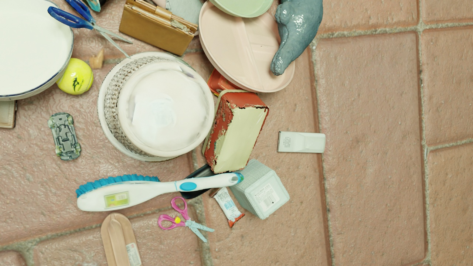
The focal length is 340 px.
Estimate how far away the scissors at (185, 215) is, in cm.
74.2
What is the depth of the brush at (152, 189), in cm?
66.4
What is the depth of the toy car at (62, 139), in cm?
63.4
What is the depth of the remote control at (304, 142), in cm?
80.7
